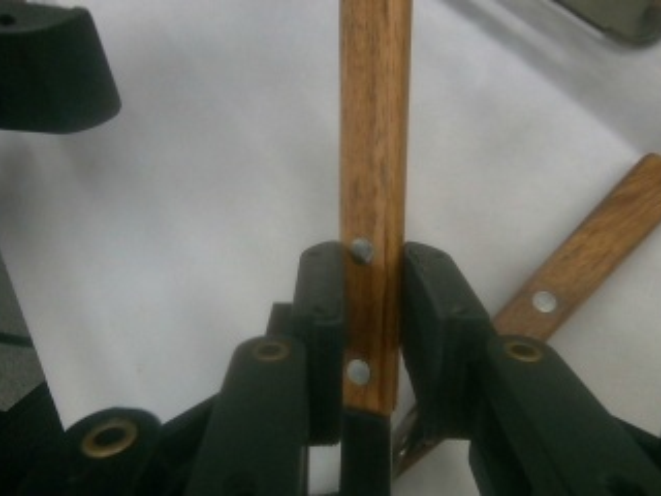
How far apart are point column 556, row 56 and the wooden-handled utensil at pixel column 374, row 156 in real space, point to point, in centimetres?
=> 11.7 cm
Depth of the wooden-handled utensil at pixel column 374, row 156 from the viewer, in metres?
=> 0.085 m
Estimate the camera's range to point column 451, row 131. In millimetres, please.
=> 161 mm
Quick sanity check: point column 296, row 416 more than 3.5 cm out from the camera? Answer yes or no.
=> yes
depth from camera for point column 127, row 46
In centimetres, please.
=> 21.3 cm
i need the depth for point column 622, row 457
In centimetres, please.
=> 4.8 cm
